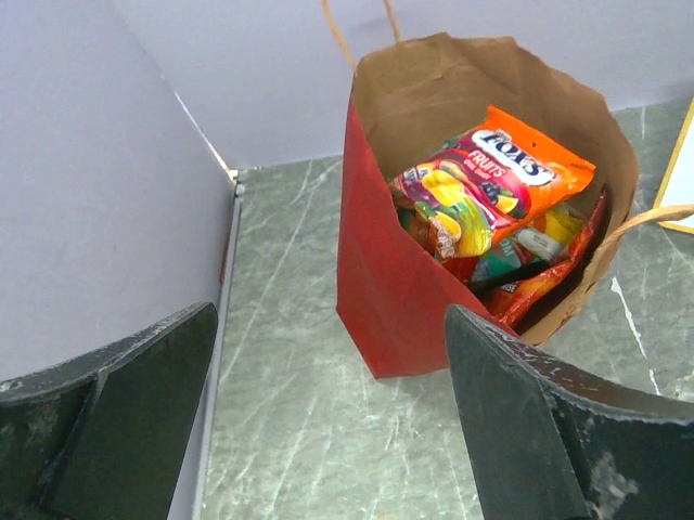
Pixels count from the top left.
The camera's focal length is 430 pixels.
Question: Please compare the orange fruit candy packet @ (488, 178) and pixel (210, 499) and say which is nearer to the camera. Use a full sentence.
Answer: The nearer to the camera, of the orange fruit candy packet @ (488, 178) and pixel (210, 499), is the orange fruit candy packet @ (488, 178).

